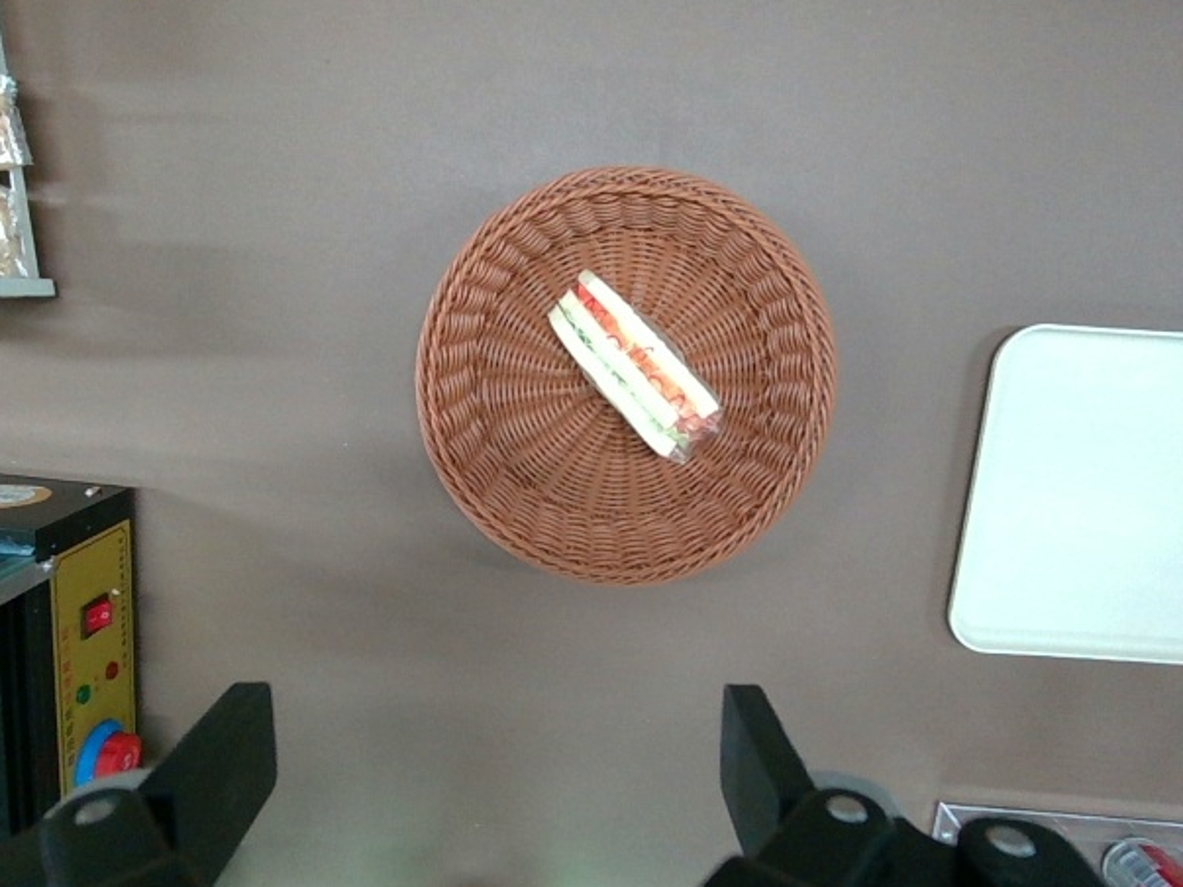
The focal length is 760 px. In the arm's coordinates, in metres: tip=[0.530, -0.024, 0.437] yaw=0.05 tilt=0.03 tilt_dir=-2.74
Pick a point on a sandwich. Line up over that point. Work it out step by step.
Sandwich: at (634, 369)
Spot straight below the gripper: (558, 422)
Gap right in the picture ≈ 0.051 m
Gap up in the picture ≈ 0.045 m
Picture right, in the arm's axes = (cos(yaw), sin(yaw)) = (cos(0.05), sin(0.05)) = (0.999, 0.050)
Picture up, in the arm's axes = (-sin(yaw), cos(yaw)) = (-0.050, 0.999)
Move = gap right * picture right + gap up * picture up = 0.051 * (0.999, 0.050) + 0.045 * (-0.050, 0.999) = (0.049, 0.048) m
Target = tip + move = (0.530, -0.024) + (0.049, 0.048) = (0.579, 0.024) m
Length of the move = sqrt(0.049^2 + 0.048^2) = 0.069 m
Lined up before the move (within 0.02 m)? 0.069 >= 0.02, so no
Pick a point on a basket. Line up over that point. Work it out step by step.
Basket: at (497, 464)
Spot straight below the gripper: (558, 422)
Gap right in the picture ≈ -0.048 m
Gap up in the picture ≈ -0.031 m
Picture right, in the arm's axes = (cos(yaw), sin(yaw)) = (cos(0.05), sin(0.05)) = (0.999, 0.050)
Picture up, in the arm's axes = (-sin(yaw), cos(yaw)) = (-0.050, 0.999)
Move = gap right * picture right + gap up * picture up = -0.048 * (0.999, 0.050) + (-0.031) * (-0.050, 0.999) = (-0.046, -0.033) m
Target = tip + move = (0.530, -0.024) + (-0.046, -0.033) = (0.484, -0.057) m
Length of the move = sqrt((-0.046)^2 + (-0.033)^2) = 0.057 m
Lined up before the move (within 0.02 m)? 0.057 >= 0.02, so no
